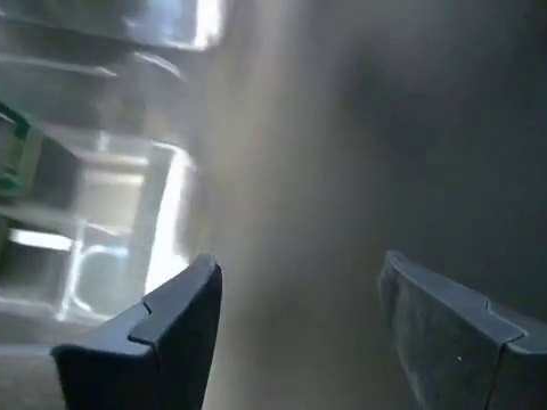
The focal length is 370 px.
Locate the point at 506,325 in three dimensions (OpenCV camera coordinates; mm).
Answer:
(41, 21, 64)

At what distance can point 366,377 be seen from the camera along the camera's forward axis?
0.27 m

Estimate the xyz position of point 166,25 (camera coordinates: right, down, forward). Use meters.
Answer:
(-0.092, -0.155, 0.316)

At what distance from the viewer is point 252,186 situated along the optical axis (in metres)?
0.29

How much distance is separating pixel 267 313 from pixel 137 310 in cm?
21.4

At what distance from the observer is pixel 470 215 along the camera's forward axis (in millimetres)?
294

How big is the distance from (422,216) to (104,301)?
0.25 m

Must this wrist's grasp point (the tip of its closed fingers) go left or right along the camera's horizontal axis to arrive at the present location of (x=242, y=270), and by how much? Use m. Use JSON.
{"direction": "left", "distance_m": 0.032}

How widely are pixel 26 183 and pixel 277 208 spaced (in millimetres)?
195

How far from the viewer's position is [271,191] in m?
0.29

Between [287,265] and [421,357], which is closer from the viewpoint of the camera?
[421,357]

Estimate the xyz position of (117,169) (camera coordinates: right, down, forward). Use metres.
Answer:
(-0.124, -0.028, 0.290)

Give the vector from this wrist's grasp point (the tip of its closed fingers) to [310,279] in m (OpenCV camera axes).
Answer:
(0.020, 0.036, 0.170)

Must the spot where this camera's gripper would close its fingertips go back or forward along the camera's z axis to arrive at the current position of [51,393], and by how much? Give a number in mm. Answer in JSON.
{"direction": "back", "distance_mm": 74}

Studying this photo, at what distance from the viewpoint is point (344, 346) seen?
0.888 feet

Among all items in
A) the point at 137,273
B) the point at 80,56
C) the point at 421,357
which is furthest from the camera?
the point at 80,56

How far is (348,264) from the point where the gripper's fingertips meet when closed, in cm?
18.2

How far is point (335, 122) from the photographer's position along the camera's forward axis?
1.004ft

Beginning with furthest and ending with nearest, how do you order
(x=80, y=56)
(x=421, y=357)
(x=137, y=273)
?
(x=80, y=56) > (x=137, y=273) > (x=421, y=357)

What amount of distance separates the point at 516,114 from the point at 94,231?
35.8 cm

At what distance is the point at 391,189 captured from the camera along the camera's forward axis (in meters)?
0.30

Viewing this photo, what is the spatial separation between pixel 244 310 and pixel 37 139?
21.0 centimetres

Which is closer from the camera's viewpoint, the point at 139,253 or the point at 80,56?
the point at 139,253

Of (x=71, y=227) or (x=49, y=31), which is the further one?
(x=49, y=31)

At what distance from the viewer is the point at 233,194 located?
291mm

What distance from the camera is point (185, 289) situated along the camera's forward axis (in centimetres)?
7.9

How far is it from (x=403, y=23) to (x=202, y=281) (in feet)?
1.08
